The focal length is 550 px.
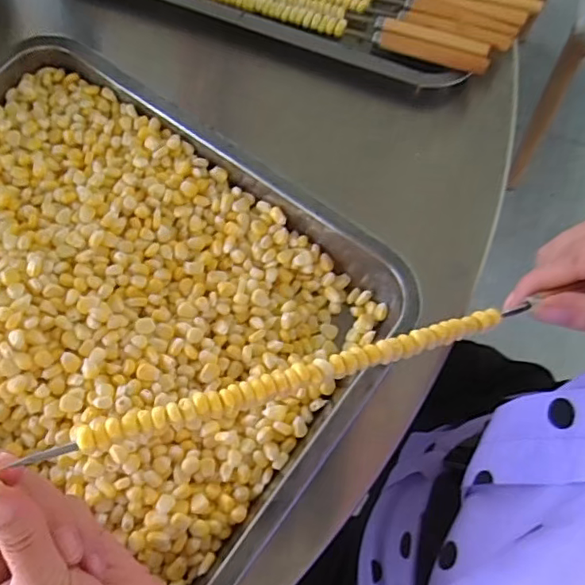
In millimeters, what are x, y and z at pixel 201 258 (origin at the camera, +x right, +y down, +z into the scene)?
(-62, -22, 365)

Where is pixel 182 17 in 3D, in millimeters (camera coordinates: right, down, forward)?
(-93, -227, 464)

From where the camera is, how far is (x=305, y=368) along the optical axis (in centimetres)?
24.4

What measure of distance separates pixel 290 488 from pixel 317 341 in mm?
103

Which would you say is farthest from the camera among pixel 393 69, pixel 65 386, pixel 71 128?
pixel 393 69

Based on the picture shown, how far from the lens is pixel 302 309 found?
369mm

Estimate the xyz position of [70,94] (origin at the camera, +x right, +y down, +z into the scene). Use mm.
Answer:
(-165, -146, 406)

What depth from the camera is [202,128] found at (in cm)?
38.1

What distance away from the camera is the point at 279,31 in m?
0.449

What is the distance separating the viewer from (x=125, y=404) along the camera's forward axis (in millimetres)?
315

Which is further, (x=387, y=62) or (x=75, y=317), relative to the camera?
(x=387, y=62)

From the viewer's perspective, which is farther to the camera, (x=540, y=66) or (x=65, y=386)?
(x=540, y=66)

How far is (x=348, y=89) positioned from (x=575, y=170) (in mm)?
962

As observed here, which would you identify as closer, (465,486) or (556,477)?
(556,477)

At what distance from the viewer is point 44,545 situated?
0.213m

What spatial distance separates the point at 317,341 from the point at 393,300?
0.057 m

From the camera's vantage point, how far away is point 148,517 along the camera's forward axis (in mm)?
303

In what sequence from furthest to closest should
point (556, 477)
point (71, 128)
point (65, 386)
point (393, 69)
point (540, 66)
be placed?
1. point (540, 66)
2. point (393, 69)
3. point (71, 128)
4. point (65, 386)
5. point (556, 477)

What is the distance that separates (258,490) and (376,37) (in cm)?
35.2

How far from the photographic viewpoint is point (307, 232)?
37.9 centimetres

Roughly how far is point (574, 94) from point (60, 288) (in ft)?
4.036

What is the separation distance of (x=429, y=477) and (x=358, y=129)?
0.265 meters

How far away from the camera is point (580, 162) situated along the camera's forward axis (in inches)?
48.66
